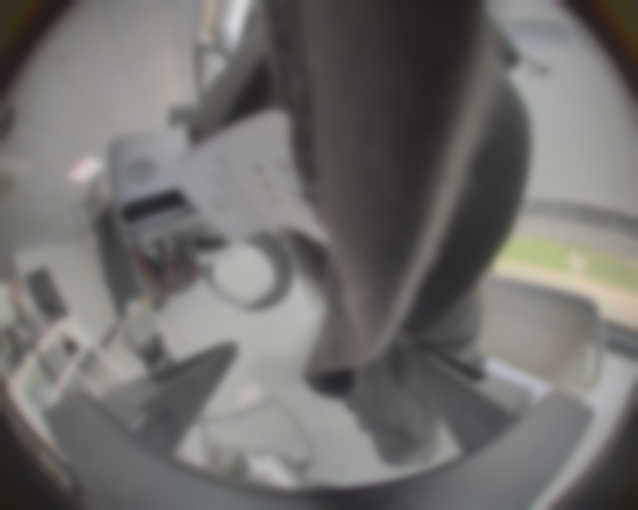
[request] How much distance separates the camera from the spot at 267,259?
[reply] 71.2 centimeters
